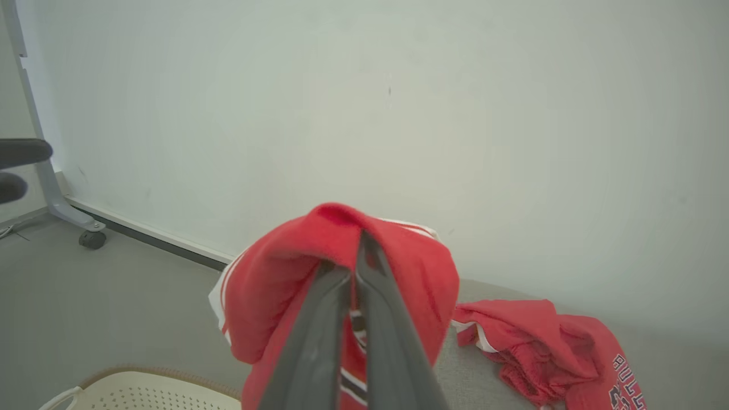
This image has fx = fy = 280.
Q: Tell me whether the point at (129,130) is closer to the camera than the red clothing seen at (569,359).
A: no
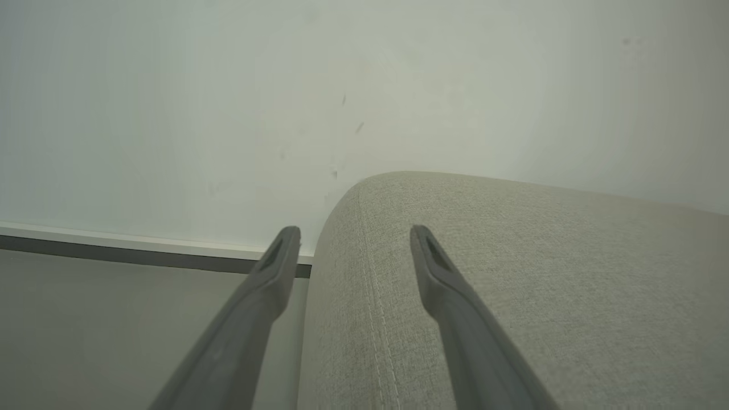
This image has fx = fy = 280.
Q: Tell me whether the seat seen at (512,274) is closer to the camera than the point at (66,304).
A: yes
